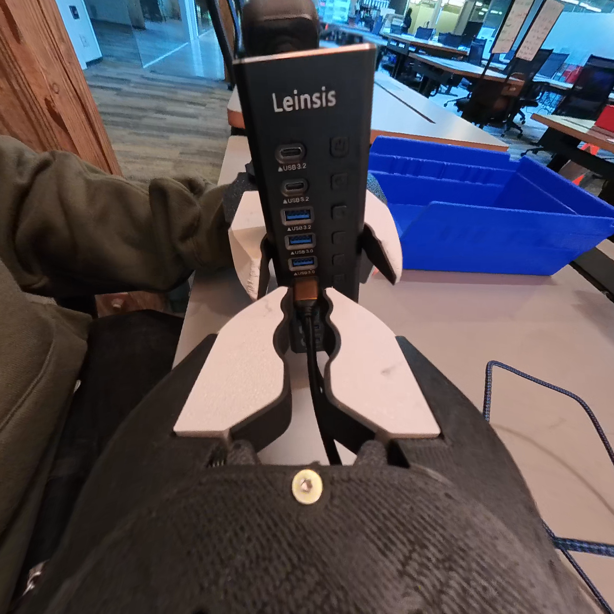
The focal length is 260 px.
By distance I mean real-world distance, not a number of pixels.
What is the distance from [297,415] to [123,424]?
0.160 meters

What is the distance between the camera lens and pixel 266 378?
78 millimetres

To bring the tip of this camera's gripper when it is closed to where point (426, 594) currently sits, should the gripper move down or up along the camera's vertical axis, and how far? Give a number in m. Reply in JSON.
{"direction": "down", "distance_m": 0.050}

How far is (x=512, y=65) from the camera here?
2.284 meters

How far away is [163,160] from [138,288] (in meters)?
2.363

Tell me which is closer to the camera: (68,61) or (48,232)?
(48,232)

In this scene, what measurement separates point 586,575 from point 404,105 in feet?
3.813

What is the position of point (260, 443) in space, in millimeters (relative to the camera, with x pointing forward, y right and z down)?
(72, -13, 38)

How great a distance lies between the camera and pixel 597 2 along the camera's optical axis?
418.9cm

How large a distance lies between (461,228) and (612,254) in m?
0.419

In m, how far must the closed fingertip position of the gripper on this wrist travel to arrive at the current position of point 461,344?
0.225

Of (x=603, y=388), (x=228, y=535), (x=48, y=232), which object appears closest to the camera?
(x=228, y=535)

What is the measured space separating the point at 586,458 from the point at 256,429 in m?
0.309

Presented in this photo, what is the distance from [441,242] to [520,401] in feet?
0.617

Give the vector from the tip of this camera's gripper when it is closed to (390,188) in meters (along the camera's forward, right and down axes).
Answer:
(0.317, 0.149, -0.204)

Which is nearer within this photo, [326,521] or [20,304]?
[326,521]

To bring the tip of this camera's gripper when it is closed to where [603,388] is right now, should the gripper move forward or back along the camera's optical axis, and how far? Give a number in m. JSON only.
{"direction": "forward", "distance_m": 0.126}

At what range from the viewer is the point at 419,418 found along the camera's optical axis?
0.219 ft

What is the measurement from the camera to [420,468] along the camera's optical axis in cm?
5.6

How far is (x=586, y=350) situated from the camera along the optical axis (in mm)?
302

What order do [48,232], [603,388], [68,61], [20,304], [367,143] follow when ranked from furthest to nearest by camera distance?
[68,61], [603,388], [48,232], [20,304], [367,143]

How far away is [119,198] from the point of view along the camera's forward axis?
10.00 inches

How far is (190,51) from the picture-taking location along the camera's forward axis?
14.181 feet

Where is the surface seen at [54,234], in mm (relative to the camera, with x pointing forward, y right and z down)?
(240, -236, -67)

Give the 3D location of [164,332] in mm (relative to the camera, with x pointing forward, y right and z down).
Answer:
(282, -156, 28)

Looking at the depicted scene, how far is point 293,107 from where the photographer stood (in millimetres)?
97

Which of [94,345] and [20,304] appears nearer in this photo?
[20,304]
